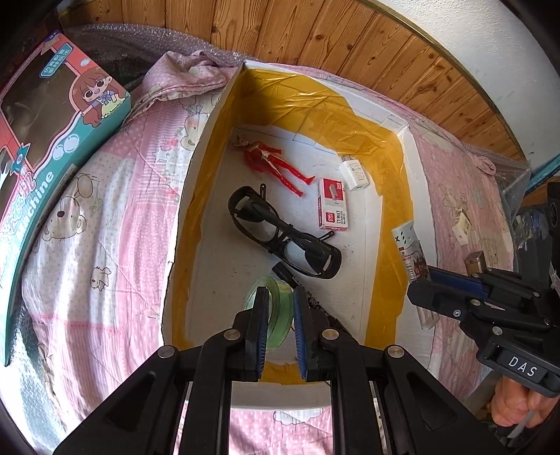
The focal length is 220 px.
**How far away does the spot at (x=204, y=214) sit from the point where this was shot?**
23.0 centimeters.

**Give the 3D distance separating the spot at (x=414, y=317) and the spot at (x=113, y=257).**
34.6 centimeters.

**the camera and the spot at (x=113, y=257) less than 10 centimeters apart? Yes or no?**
No.

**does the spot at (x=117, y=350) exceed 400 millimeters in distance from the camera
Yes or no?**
No.

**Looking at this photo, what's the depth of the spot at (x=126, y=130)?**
21.5 centimeters.

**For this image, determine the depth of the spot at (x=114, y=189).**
21.6 centimeters.

